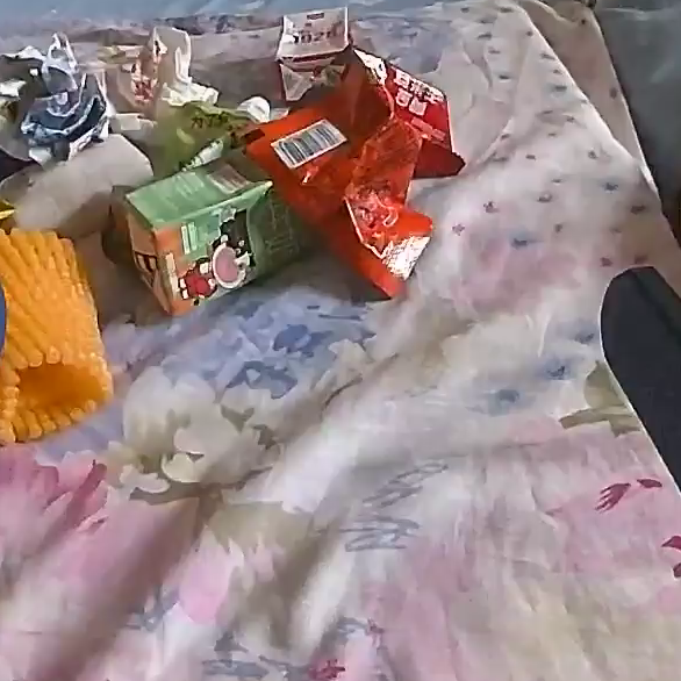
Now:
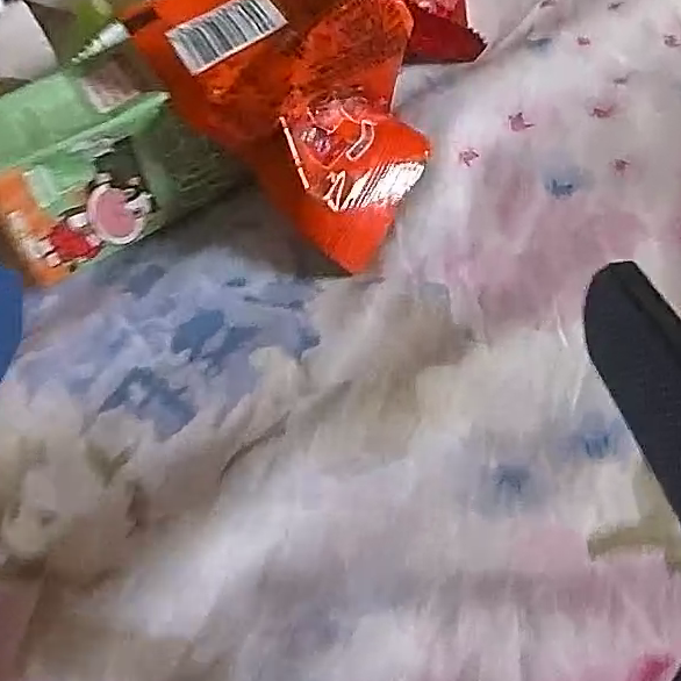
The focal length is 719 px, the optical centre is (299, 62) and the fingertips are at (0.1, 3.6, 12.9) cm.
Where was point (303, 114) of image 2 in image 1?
[356, 198]
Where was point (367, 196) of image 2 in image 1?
[396, 251]
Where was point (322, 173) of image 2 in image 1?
[370, 234]
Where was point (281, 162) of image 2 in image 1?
[344, 227]
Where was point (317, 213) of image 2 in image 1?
[368, 259]
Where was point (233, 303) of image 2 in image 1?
[312, 319]
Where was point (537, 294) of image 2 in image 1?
[510, 300]
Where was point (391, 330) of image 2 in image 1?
[420, 325]
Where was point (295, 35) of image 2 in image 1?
[353, 146]
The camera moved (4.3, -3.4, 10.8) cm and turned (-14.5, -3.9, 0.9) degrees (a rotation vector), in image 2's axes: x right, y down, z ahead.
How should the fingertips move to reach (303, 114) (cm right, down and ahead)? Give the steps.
In image 1: (356, 198)
Lens distortion: small
With the camera's turn undone = (356, 198) rotated by (14.5, 3.9, -0.9) degrees = (405, 13)
Parallax in x = 405 - 303 = 102 px
Pixels from centre = 405 - 299 = 106 px
Depth = (focal length * move right - pixels from centre * move ahead) / parallax = (719 * 4.3 - 106 * 10.8) / 102 = (3091.7 - 1144.8) / 102 = 1946.9 / 102 = 19.1 cm
Right of the camera = (x - centre x) * depth / focal length = (303 - 299) * 19.1 / 719 = 0.1 cm
Down from the camera = (y - centre y) * depth / focal length = (114 - 62) * 19.1 / 719 = 1.4 cm
Offset = (right, down, depth) - fingertips = (0.1, 1.4, 19.1) - (0.1, 3.6, 12.9) = (0.0, -2.2, 6.2) cm
Would the fingertips close on that exact spot? no
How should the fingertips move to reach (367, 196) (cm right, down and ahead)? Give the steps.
In image 1: (396, 251)
Lens distortion: small
With the camera's turn undone = (396, 251) rotated by (14.5, 3.9, -0.9) degrees = (444, 64)
Parallax in y = 64 - 196 = -132 px
Pixels from centre = 64 - 62 = 2 px
Depth = (focal length * move down - pixels from centre * move ahead) / parallax = (719 * (-3.4) - 2 * 10.8) / (-132) = (-2444.6 - 21.6) / (-132) = -2466.2 / (-132) = 18.7 cm
Right of the camera = (x - centre x) * depth / focal length = (367 - 299) * 18.7 / 719 = 1.8 cm
Down from the camera = (y - centre y) * depth / focal length = (196 - 62) * 18.7 / 719 = 3.5 cm
Offset = (right, down, depth) - fingertips = (1.8, 3.5, 18.7) - (0.1, 3.6, 12.9) = (1.7, -0.1, 5.8) cm
Would the fingertips close on that exact spot? no
